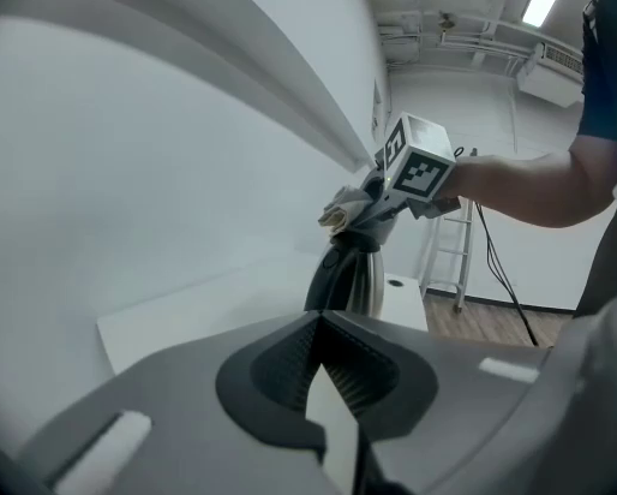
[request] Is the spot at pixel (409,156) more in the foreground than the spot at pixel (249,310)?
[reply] Yes.
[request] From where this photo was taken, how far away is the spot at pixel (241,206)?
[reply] 21.8 inches.
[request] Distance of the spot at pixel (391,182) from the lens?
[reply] 7.9 inches.
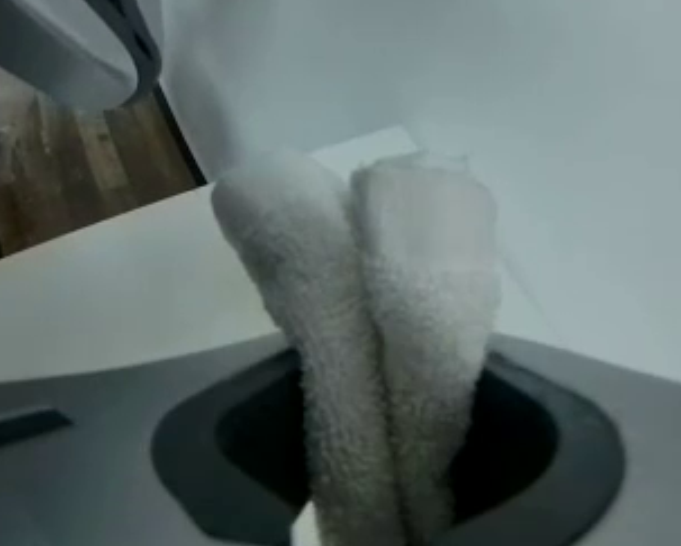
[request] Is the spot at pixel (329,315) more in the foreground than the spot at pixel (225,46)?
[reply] Yes.
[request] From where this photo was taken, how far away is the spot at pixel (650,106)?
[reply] 9.9 inches.
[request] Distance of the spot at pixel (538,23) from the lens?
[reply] 11.2 inches.
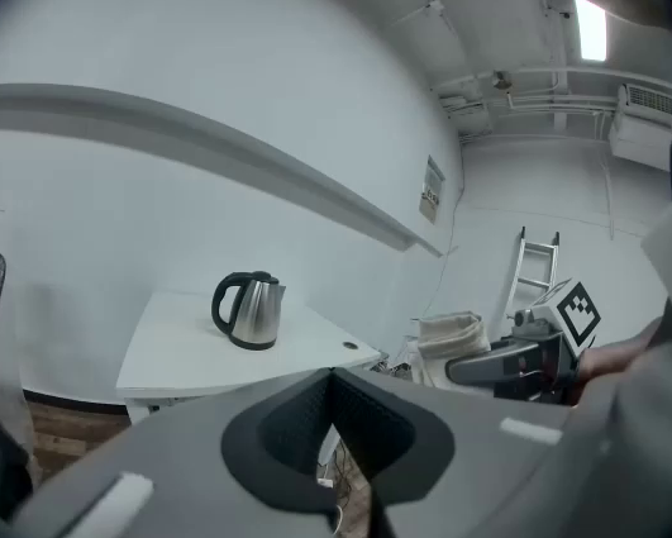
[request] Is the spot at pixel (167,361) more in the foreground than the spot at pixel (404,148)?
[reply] Yes.
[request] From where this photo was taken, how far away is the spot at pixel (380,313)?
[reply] 64.9 inches.
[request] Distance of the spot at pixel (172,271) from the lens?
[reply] 26.4 inches.
